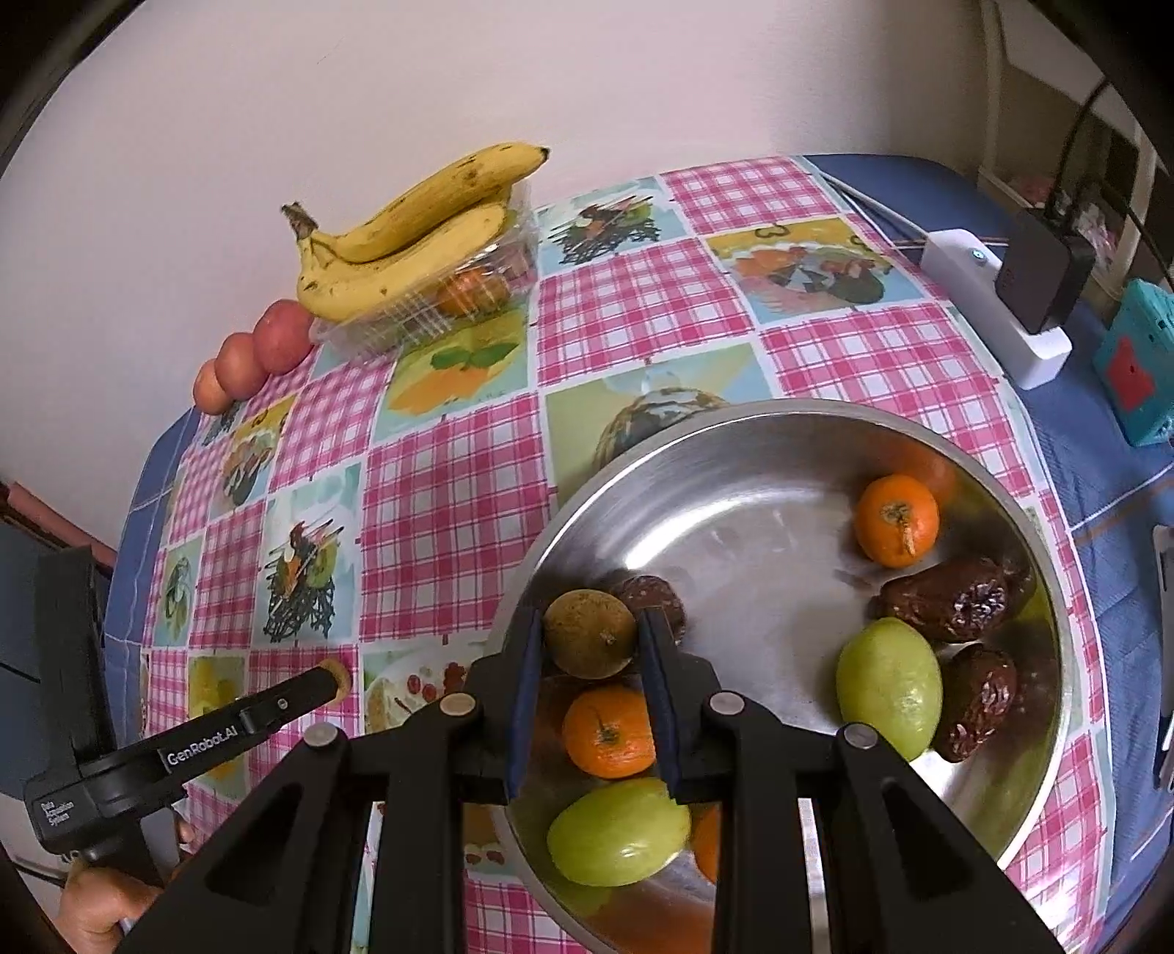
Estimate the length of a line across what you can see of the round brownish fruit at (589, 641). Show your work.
Physical span ≈ 2.5 cm
Edge pixels: (589, 589), (589, 679)
Span in the image = 679 − 589 = 90 px
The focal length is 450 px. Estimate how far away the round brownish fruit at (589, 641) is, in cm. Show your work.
Depth = focal length × physical span / span in the image = 450 × 2.5 / 90 = 12.5 cm
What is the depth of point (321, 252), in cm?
27.4
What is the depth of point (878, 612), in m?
0.151
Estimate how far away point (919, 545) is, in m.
0.134
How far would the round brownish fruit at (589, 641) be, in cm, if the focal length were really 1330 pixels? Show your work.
Depth = focal length × physical span / span in the image = 1330 × 2.5 / 90 = 36.9 cm
